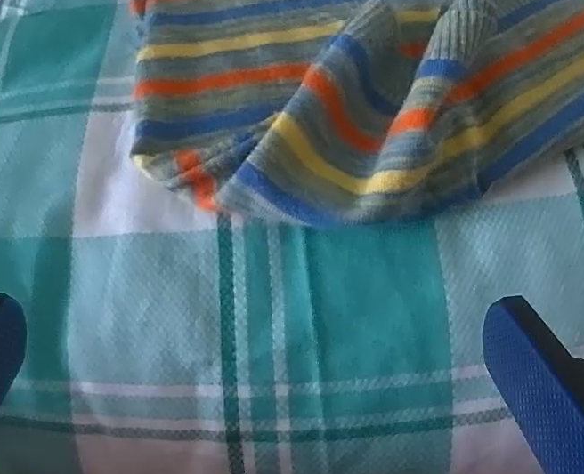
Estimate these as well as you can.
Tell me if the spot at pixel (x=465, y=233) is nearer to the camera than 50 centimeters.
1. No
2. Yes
2

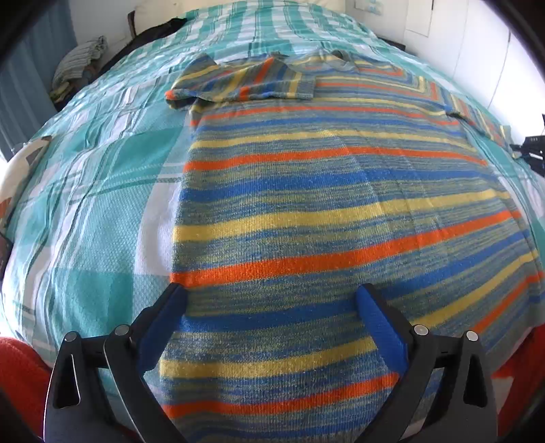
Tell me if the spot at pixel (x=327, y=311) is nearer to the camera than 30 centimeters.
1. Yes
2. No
1

